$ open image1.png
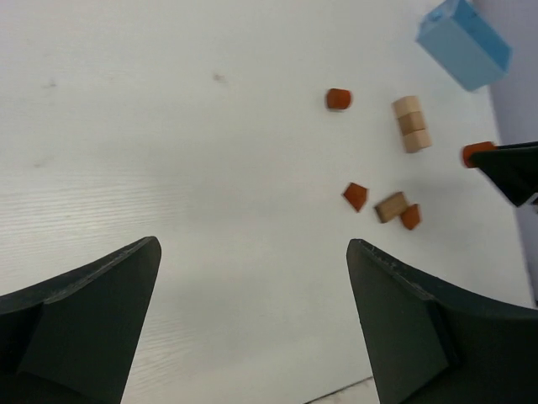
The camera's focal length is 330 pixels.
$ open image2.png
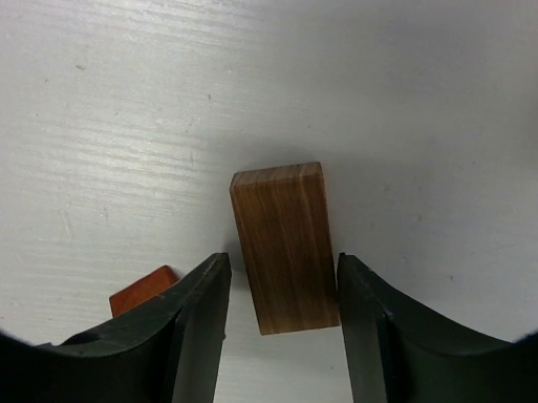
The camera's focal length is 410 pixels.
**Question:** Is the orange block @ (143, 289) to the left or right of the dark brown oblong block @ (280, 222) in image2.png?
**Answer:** left

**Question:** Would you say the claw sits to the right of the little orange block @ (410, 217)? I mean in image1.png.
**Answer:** No.

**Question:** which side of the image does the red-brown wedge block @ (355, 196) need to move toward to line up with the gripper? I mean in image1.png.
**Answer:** left

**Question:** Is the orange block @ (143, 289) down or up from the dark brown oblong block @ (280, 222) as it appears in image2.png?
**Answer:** down

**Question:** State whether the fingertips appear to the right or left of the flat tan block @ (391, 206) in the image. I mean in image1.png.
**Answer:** left

